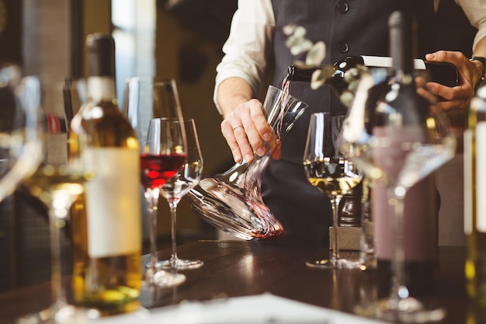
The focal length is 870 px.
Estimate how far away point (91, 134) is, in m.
0.93
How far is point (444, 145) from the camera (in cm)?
88.7
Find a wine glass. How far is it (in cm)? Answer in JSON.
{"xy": [397, 166], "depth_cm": 86.9}
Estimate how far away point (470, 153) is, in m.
0.91
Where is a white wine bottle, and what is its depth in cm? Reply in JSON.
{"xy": [106, 195], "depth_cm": 90.6}
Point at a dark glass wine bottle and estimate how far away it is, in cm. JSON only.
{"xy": [416, 194], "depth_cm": 93.1}
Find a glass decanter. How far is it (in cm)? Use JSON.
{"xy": [244, 182], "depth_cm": 127.6}
